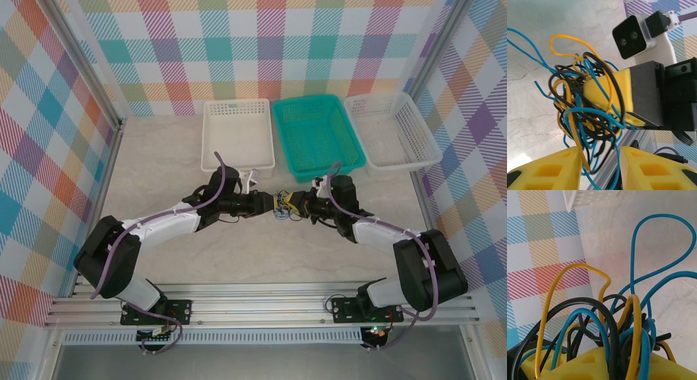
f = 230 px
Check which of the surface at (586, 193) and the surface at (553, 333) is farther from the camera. the surface at (553, 333)
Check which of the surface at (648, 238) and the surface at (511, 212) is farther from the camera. the surface at (511, 212)
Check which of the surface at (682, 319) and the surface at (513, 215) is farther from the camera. the surface at (513, 215)
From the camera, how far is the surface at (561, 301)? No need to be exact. 30 in
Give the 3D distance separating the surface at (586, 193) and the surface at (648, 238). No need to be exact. 4 in
